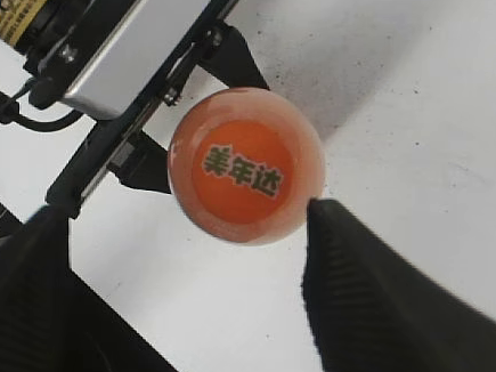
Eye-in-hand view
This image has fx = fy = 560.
> How far must you still advance to be level with the cap located at (249, 164) (mm)? Roughly is fine. Tell me briefly.
Close to 34 millimeters.
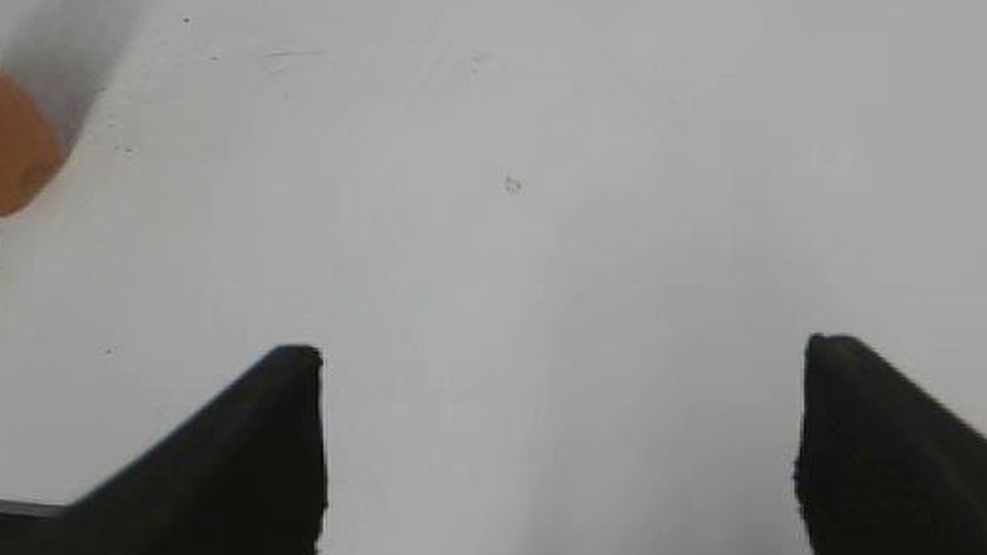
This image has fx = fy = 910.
> How far must you still advance to be level with the bottle located at (8, 144) (mm)? Roughly is fine. Tell me briefly.
Close to 275 millimeters.
